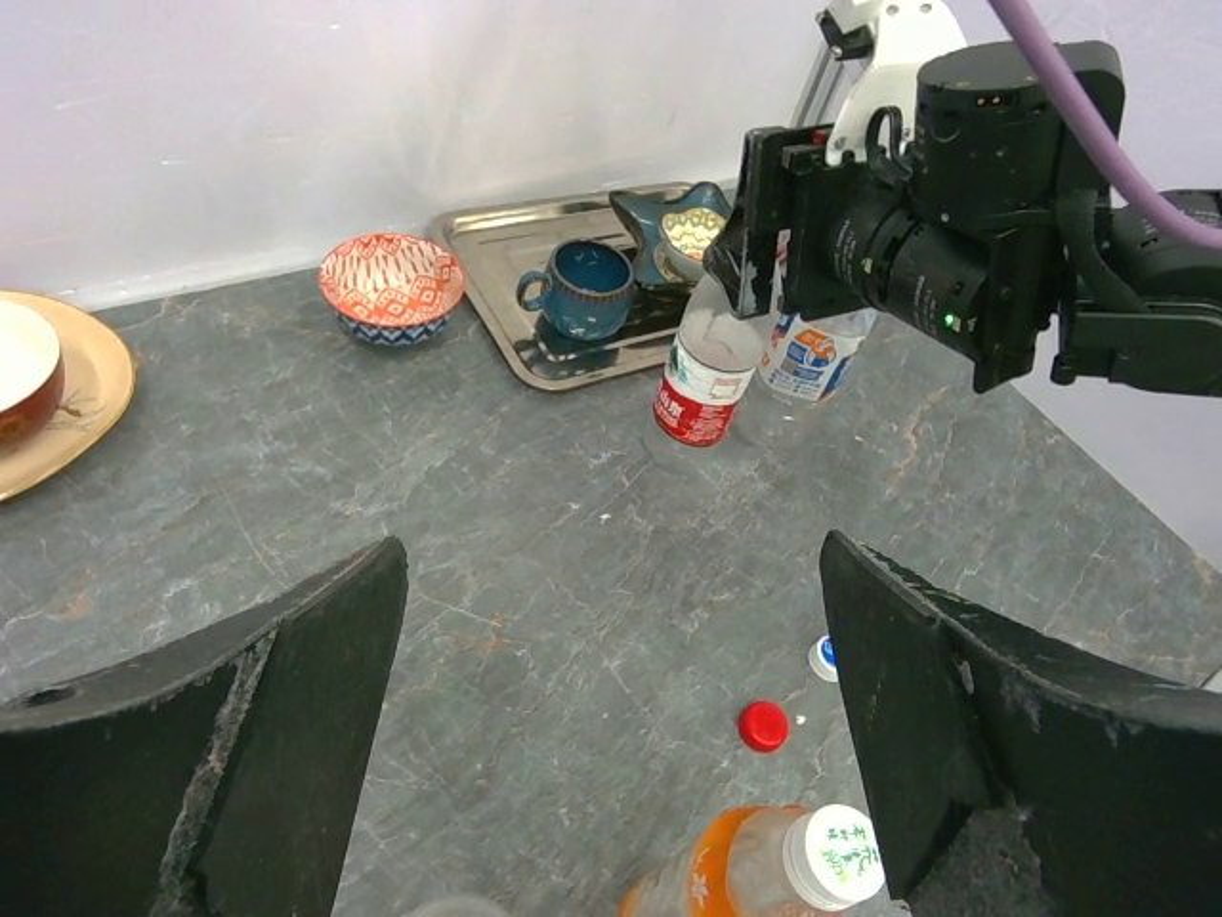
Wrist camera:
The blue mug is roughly 83 millimetres across.
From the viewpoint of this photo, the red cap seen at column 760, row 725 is 494 millimetres away.
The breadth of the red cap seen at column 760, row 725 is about 32 millimetres.
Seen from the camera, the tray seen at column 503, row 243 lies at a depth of 762 millimetres.
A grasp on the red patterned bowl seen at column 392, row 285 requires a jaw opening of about 113 millimetres.
